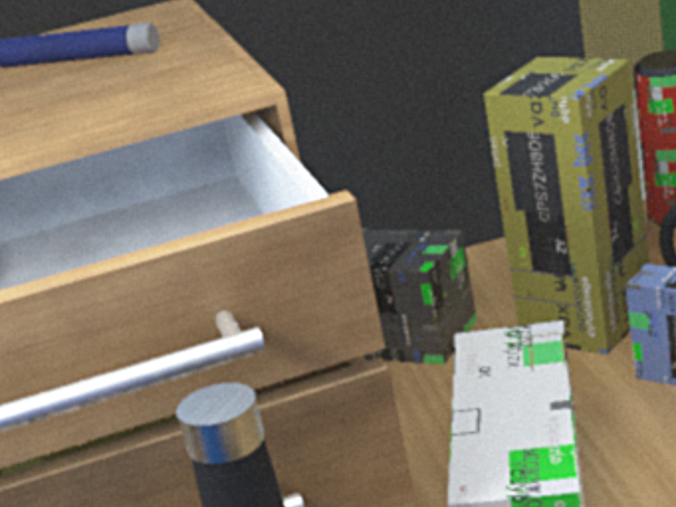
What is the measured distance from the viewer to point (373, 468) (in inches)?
26.21

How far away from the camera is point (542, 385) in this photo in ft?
2.62

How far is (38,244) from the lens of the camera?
0.85 metres

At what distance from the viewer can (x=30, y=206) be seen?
86.0 cm

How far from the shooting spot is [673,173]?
1095 millimetres

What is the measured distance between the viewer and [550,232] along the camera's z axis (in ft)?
3.08

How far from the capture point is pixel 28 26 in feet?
4.50
